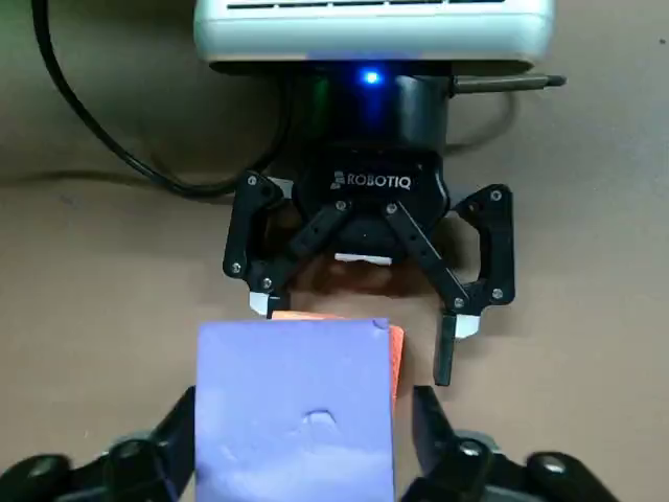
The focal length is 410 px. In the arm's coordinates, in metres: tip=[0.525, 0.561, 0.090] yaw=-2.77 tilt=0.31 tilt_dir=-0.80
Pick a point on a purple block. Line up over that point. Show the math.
Purple block: pixel (294, 408)
Where the gripper would land: (313, 394)
Error right in the picture ≈ -0.001 m
Error up in the picture ≈ 0.000 m
Picture right, in the arm's axes = (cos(yaw), sin(yaw)) = (cos(-2.77), sin(-2.77)) = (-0.932, -0.363)
Picture up, in the arm's axes = (-sin(yaw), cos(yaw)) = (0.363, -0.932)
Move = error right × picture right + error up × picture up = -0.001 × (-0.932, -0.363) + 0.000 × (0.363, -0.932) = (0.001, 0.000) m
New position = tip + move = (0.525, 0.561) + (0.001, 0.000) = (0.526, 0.561) m
Length of the move = √(0.001² + 0.000²) = 0.001 m
Lined up to begin with (within 0.02 m)? 0.001 < 0.02, so yes
